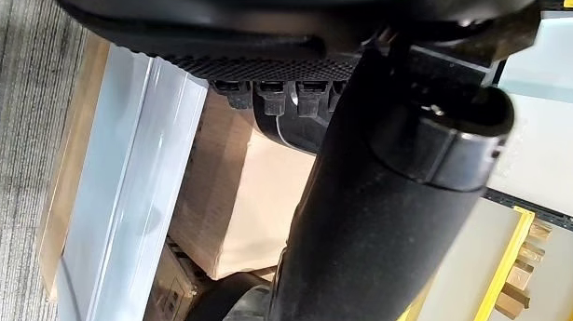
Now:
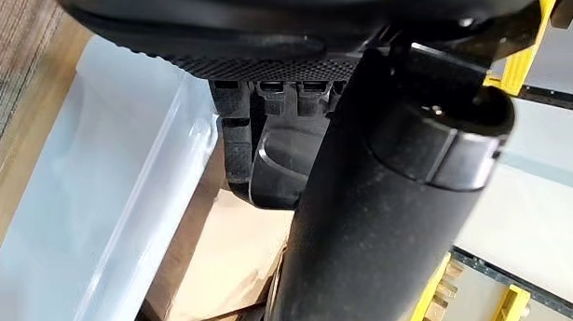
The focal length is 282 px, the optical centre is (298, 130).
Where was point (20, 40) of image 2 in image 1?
[64, 24]
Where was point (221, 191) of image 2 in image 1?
[254, 134]
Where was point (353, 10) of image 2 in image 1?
on the gripper
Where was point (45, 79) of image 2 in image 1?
[90, 57]
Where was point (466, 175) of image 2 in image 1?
on the gripper
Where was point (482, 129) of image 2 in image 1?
on the gripper
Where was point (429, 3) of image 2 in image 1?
on the gripper
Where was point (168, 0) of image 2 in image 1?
on the gripper
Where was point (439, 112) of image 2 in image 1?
on the gripper
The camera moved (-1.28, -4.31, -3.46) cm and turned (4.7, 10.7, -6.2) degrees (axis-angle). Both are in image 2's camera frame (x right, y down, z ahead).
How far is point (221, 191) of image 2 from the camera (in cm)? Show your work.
Match in image 1: (254, 134)
Lens distortion: small
Corrected for the turn = (254, 134) rotated by (-4.7, -10.7, 6.2) degrees = (196, 150)
Parallax in y = 150 - 191 = -41 px
Pixels from centre = 150 - 130 = 20 px
Depth = (focal length * move down - pixels from centre * move ahead) / parallax = (282 * (-4.31) - 20 * (-3.46)) / (-41) = (-1215.42 - (-69.2)) / (-41) = -1146.22 / (-41) = 28.0 cm
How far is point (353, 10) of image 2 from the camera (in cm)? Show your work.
Match in image 1: it moves with the camera, so can't triangulate
Estimated depth ~ 5.2 cm
